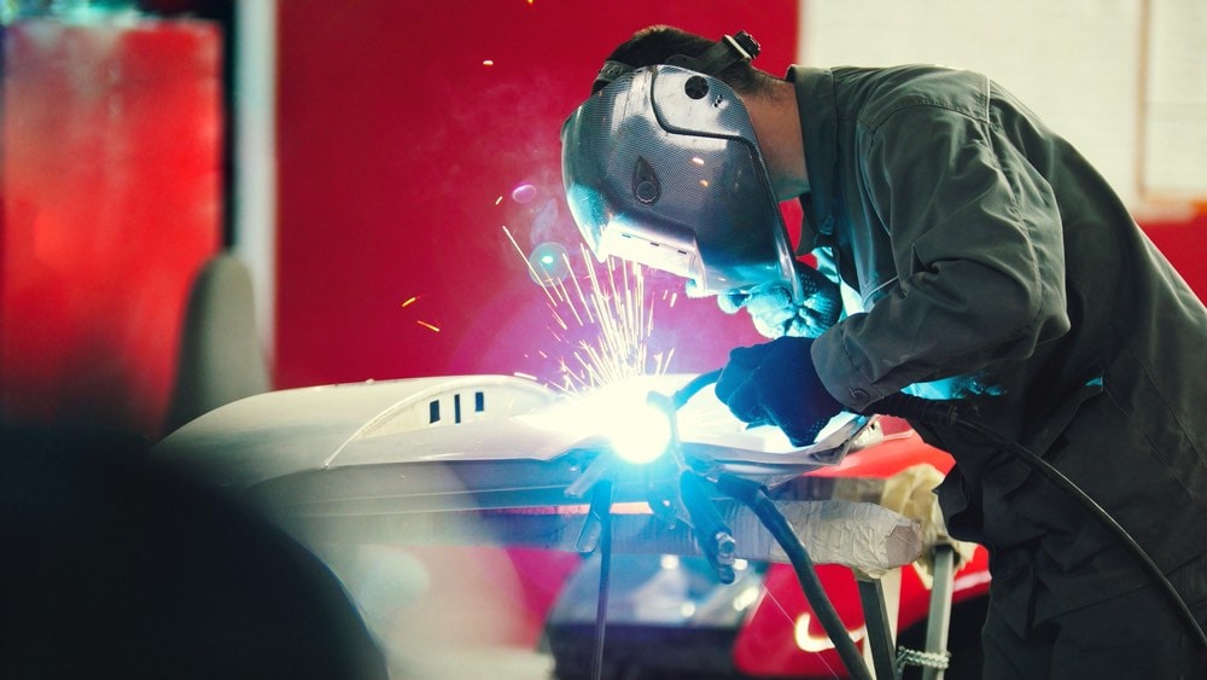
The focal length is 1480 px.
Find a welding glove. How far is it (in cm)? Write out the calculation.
Location: (777, 388)
Opposite edges: (729, 360), (829, 418)
Size in the image = √((829 - 729)² + (418 - 360)²) = 116 px
Actual size ≈ 11.8 cm
Depth = focal length · actual size / size in the image = 1480 · 11.8 / 116 = 150.6 cm
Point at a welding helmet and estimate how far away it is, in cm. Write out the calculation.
Location: (677, 175)
Opposite edges: (605, 64), (798, 301)
Size in the image = √((798 - 605)² + (301 - 64)²) = 306 px
Actual size ≈ 33.8 cm
Depth = focal length · actual size / size in the image = 1480 · 33.8 / 306 = 163.5 cm
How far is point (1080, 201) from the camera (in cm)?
145.6
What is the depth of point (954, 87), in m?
1.429
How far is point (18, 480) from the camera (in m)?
0.955
